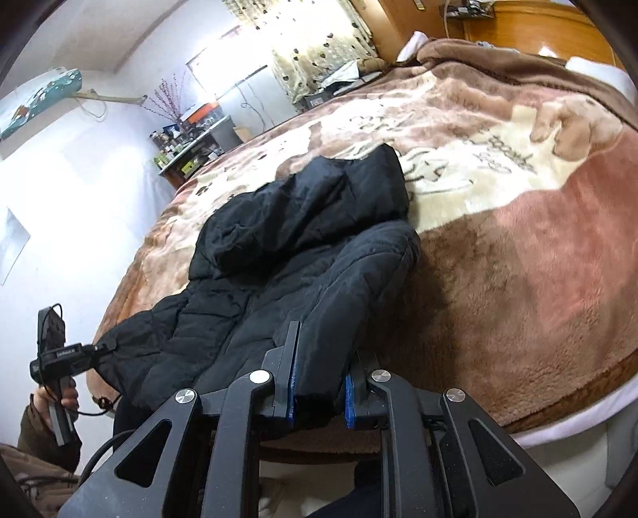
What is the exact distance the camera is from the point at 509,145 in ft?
1.10

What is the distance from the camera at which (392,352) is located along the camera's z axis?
234mm

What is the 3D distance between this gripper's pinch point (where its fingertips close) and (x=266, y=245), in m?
0.21

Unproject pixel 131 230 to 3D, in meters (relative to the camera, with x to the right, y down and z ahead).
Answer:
(-1.461, -0.288, 1.507)

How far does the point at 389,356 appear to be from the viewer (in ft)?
0.76

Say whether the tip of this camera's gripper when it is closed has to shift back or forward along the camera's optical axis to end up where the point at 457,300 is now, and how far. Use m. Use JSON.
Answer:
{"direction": "forward", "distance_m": 0.110}

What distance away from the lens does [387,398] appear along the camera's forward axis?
0.07m

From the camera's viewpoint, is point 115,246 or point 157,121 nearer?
point 115,246

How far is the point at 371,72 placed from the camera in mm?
1362

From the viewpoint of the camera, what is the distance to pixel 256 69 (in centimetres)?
157.5

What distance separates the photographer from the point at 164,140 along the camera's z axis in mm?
1836

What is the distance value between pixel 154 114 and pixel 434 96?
8.162 ft

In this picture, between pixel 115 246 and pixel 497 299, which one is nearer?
pixel 497 299

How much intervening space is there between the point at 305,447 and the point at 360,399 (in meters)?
0.19

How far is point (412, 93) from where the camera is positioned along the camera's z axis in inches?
28.46

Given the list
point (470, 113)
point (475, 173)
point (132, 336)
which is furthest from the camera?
point (470, 113)

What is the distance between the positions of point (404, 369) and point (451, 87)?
78.7 cm

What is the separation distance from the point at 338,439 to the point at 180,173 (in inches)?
96.08

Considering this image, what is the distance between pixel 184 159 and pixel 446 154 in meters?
2.25

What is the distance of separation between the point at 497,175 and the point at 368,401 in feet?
1.42

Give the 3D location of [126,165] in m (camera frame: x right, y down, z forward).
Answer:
(-1.649, -0.885, 1.496)

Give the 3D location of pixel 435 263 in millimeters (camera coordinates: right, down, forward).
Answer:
(152, -5, 290)

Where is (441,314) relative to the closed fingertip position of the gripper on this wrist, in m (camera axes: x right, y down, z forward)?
(0.133, 0.014, 0.109)

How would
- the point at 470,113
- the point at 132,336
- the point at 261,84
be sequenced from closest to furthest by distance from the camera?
the point at 132,336 → the point at 470,113 → the point at 261,84

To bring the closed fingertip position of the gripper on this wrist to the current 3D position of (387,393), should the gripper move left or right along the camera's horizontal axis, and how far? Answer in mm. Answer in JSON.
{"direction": "right", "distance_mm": 21}

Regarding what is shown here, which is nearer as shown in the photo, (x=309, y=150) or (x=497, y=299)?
(x=497, y=299)

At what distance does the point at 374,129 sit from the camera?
0.65 meters
